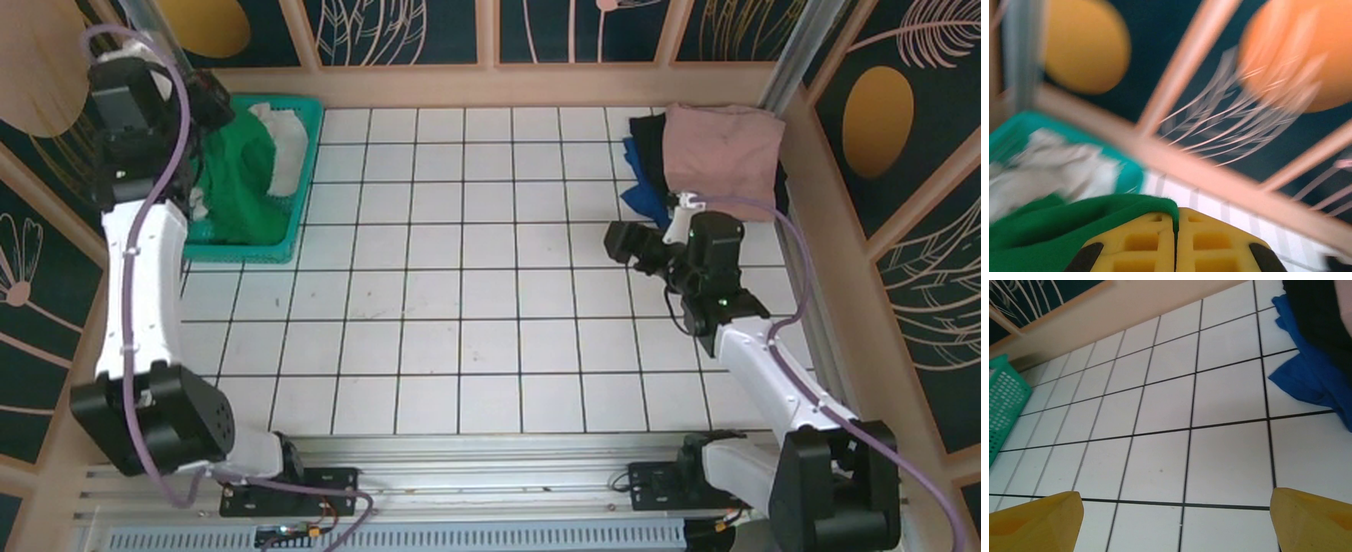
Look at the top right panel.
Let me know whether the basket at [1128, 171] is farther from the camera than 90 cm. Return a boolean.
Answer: False
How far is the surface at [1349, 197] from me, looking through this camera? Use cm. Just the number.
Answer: 56.2
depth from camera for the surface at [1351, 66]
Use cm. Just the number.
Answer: 35.4
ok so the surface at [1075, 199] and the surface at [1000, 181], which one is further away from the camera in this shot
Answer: surface at [1075, 199]
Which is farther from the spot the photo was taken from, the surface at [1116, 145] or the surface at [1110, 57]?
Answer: surface at [1116, 145]
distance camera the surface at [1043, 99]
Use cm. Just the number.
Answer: 47.8
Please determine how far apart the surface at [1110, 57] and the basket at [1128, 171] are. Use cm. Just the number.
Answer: 21.5
